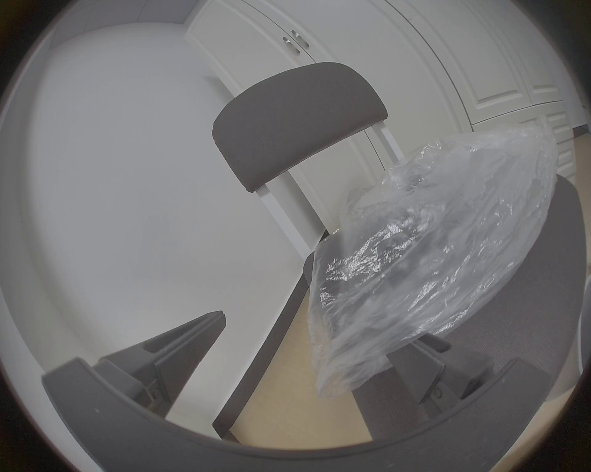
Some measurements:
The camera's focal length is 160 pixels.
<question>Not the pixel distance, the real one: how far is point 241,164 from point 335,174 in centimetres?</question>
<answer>51</answer>
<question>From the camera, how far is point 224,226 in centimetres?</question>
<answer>67</answer>
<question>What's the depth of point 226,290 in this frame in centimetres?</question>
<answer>60</answer>
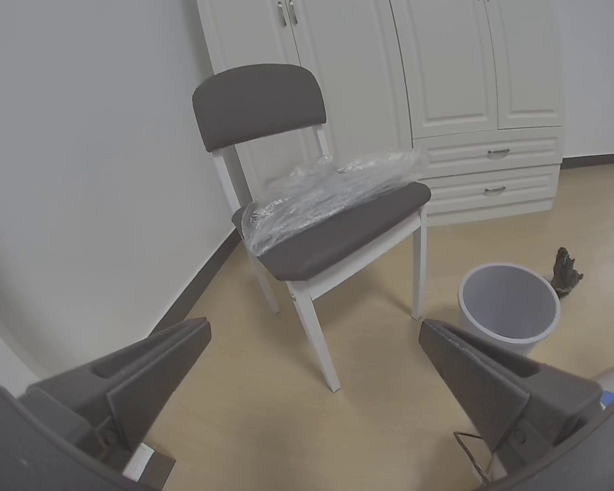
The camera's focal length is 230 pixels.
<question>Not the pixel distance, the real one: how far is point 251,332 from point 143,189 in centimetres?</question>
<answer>67</answer>
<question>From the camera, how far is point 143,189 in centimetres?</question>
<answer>76</answer>
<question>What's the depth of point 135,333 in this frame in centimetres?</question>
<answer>70</answer>
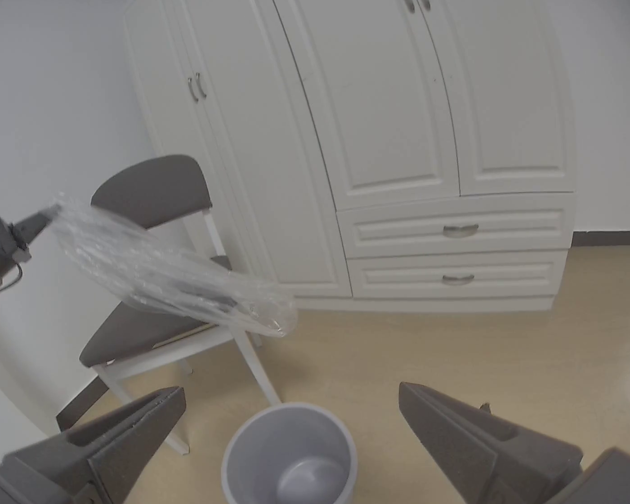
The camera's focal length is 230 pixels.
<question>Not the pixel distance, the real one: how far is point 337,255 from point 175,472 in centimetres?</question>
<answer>91</answer>
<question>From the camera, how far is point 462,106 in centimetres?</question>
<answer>54</answer>
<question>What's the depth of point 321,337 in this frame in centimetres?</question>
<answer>88</answer>
